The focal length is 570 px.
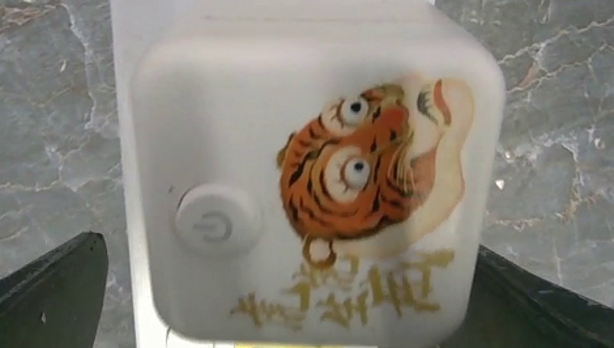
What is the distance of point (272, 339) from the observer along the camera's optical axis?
10.0 cm

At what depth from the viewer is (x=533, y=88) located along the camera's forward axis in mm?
172

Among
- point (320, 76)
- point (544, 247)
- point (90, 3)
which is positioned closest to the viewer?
point (320, 76)

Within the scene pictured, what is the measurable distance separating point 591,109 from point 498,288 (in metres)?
0.092

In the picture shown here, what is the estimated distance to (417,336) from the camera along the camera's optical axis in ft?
0.329

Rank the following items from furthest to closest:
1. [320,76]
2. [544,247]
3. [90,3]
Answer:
[544,247]
[90,3]
[320,76]

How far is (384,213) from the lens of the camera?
0.293 ft

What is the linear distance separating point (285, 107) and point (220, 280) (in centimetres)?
3.2

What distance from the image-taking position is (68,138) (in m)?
0.181

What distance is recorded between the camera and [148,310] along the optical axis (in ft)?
0.568

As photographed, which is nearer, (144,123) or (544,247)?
(144,123)

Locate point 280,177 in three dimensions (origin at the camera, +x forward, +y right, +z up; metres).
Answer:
(0.086, -0.004, 0.000)

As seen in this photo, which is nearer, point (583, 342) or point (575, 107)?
point (583, 342)

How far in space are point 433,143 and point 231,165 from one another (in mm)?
30

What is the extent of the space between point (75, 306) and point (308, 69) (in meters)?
0.080

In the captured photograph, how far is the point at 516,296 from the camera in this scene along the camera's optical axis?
0.101 metres

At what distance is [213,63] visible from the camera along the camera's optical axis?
80mm

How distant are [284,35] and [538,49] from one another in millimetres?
109

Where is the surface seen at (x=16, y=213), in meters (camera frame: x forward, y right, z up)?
(0.194, -0.103, -0.014)

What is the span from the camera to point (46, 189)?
18.9cm

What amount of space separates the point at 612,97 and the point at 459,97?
0.376 feet

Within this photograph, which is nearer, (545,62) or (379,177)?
(379,177)

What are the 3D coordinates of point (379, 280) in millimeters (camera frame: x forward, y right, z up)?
(95, 12, -18)
